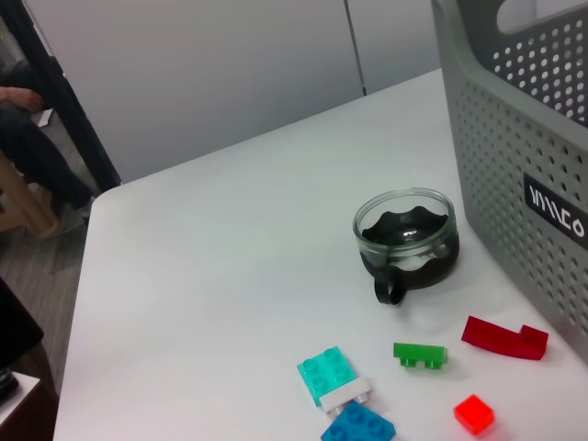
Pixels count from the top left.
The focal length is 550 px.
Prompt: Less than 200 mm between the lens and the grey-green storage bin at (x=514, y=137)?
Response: No

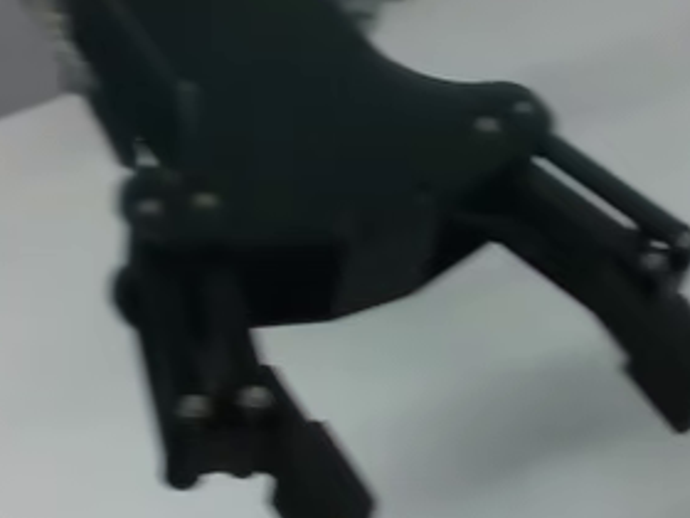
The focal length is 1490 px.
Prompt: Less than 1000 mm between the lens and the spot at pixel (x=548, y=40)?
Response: Yes

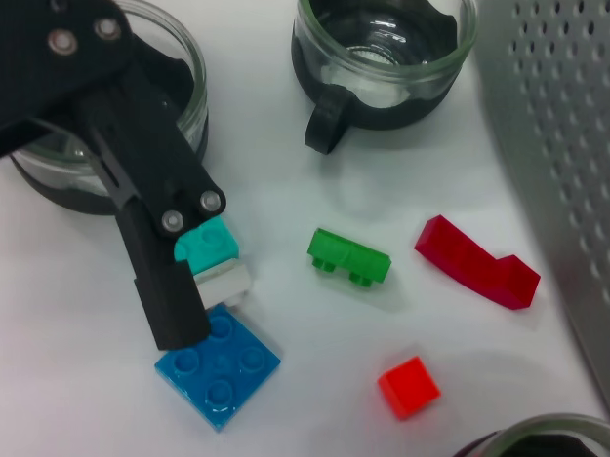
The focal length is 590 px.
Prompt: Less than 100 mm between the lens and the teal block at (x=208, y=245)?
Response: No

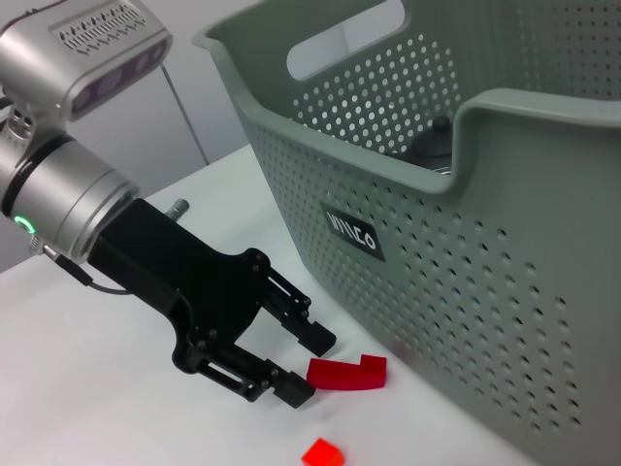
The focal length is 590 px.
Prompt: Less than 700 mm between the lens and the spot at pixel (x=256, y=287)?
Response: Yes

